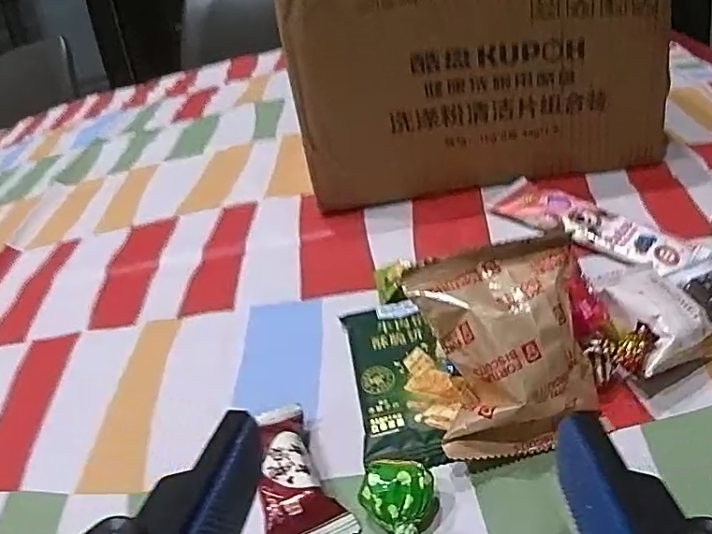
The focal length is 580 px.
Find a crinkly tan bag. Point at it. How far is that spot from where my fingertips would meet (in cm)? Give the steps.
Where the fingertips would meet: pixel (407, 423), depth ≈ 13.1 cm
Crinkly tan bag: pixel (496, 306), depth ≈ 19.3 cm
Ahead = object depth − fingertip depth = 19.3 − 13.1 = 6.2 cm
Right of the fingertips ≈ 3.0 cm
Down from the fingertips ≈ -2.4 cm
Total distance = √(ahead² + right² + down²) = √(6.2² + 3.0² + (-2.4)²) = 7.3 cm
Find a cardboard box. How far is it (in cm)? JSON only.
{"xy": [474, 61], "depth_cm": 30.8}
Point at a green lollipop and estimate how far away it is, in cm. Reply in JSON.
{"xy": [397, 492], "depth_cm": 17.7}
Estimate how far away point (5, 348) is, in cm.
29.2
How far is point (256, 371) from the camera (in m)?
0.258
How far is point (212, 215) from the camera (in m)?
0.383
